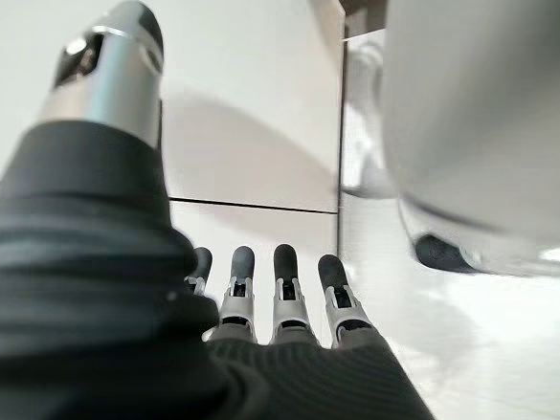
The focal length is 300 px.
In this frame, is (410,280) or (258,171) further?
(410,280)

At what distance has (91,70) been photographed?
0.064 m

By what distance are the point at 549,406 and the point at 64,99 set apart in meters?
0.693

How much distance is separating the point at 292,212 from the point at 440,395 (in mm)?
417

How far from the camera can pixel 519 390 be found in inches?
20.29

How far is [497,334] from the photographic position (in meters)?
0.534

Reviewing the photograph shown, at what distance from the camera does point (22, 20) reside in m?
0.162

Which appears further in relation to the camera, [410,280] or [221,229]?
[410,280]

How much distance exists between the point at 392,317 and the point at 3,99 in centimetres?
63.6

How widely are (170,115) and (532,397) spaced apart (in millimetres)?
647

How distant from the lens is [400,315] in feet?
1.972

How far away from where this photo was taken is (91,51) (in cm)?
6.5

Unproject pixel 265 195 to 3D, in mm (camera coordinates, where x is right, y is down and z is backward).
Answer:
(-17, -19, -385)

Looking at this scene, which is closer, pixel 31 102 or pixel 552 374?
pixel 31 102

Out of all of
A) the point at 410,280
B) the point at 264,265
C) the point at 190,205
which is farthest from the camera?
the point at 410,280

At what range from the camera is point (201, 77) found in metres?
0.284

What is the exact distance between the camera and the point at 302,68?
47.2cm

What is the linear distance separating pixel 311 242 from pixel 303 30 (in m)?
0.337

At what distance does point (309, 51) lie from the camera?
488 millimetres

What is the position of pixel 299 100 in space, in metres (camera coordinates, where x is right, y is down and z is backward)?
(0.030, -0.168, -0.461)

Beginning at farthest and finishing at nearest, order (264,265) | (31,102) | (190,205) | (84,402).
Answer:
(264,265)
(190,205)
(31,102)
(84,402)

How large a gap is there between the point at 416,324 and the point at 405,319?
19 mm

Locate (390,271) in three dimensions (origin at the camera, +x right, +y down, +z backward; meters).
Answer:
(0.213, 0.118, -0.615)
